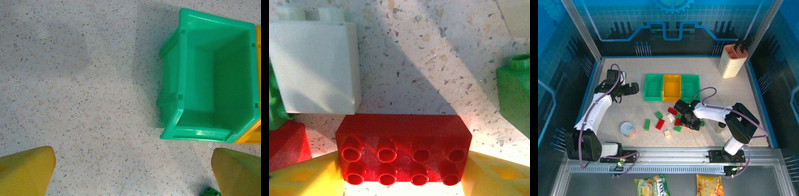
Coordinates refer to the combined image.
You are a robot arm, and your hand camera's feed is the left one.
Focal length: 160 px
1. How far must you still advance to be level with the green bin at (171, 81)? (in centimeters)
15.9 centimeters along the approach axis.
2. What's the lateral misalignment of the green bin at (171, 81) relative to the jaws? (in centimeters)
From here, 5.8 centimeters right.
